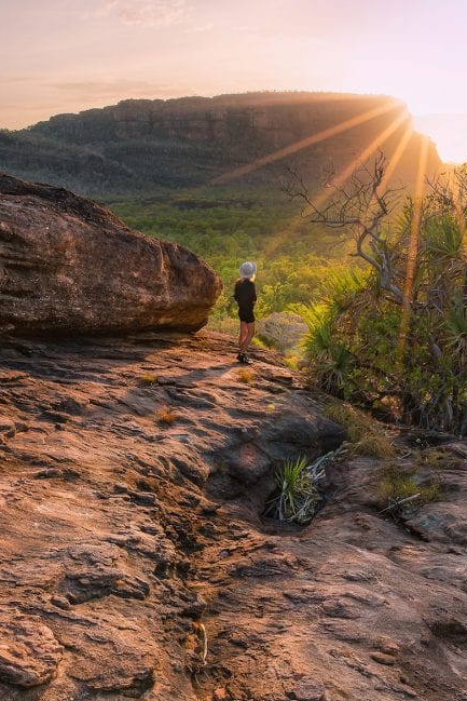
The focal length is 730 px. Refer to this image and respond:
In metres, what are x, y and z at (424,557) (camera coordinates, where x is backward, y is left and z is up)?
(-6.05, -1.56, -1.70)

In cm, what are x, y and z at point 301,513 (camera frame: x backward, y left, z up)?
(-745, -69, -165)

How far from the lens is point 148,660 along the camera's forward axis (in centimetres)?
395

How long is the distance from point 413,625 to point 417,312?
22.8ft

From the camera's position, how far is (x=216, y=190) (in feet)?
260

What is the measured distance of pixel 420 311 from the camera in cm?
1118

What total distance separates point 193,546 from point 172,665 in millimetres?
1806

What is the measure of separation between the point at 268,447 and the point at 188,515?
201cm

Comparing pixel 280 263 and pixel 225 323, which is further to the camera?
pixel 280 263

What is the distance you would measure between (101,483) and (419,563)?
2623 mm

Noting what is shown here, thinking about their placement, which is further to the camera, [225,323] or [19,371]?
[225,323]

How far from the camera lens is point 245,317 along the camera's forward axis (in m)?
10.9

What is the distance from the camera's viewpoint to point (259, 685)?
4176mm

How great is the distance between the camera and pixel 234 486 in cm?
739

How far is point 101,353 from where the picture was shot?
29.0 feet

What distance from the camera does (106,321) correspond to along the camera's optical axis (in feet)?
30.3

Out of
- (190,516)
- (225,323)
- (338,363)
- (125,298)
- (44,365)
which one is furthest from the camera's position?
(225,323)

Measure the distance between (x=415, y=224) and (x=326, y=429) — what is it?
4.03 meters

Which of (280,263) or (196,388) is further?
(280,263)

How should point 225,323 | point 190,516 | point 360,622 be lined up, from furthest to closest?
point 225,323, point 190,516, point 360,622

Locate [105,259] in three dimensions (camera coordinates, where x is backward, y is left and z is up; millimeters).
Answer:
(-9040, 1612, 1139)

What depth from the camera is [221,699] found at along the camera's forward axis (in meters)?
4.08

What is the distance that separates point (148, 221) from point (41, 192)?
140ft
